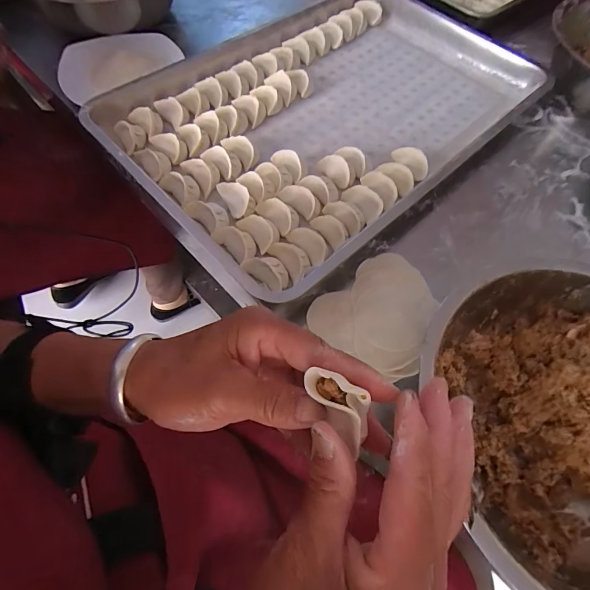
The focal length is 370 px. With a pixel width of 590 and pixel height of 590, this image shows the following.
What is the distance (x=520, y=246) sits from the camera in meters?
0.467

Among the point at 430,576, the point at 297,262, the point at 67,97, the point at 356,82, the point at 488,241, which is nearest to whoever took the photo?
the point at 430,576

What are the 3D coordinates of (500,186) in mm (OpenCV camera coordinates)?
(288, -153, 510)

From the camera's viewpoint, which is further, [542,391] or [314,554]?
[542,391]

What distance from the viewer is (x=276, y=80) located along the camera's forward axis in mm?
561

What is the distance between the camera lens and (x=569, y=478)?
13.26 inches

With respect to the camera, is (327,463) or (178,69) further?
(178,69)

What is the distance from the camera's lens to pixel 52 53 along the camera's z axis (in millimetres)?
643

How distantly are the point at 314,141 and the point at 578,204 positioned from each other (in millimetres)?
375

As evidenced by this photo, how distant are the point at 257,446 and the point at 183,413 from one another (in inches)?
9.58

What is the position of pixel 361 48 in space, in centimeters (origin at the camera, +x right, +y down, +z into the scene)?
(12.0, -44.5, 65.0)

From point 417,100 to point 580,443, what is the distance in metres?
0.524

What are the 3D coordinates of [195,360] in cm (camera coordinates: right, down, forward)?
(-5.3, 3.4, 20.0)

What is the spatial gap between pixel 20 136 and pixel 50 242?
0.217 meters

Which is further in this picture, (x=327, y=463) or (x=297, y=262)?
(x=297, y=262)

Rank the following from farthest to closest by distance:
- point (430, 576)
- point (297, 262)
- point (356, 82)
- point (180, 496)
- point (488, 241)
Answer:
point (356, 82) → point (488, 241) → point (297, 262) → point (180, 496) → point (430, 576)

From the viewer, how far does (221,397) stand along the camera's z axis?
0.193 metres

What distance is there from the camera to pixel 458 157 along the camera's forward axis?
0.467m

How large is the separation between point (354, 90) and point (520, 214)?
323mm

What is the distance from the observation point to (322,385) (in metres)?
0.196

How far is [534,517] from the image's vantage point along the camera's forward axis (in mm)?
303

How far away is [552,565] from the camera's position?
0.291 m

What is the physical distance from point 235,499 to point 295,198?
334 millimetres
